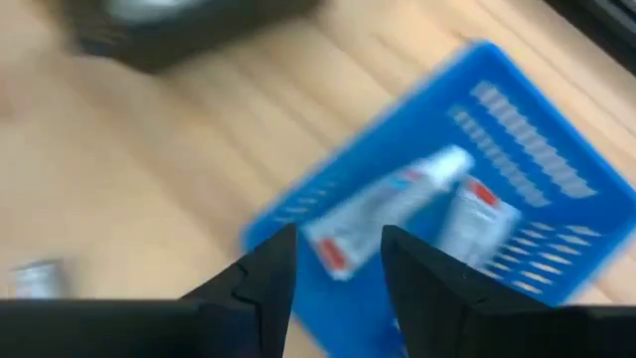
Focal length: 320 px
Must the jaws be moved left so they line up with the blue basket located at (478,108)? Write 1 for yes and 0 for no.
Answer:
0
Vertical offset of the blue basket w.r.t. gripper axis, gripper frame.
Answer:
3.0 centimetres up
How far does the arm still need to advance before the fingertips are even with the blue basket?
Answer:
8.6 centimetres
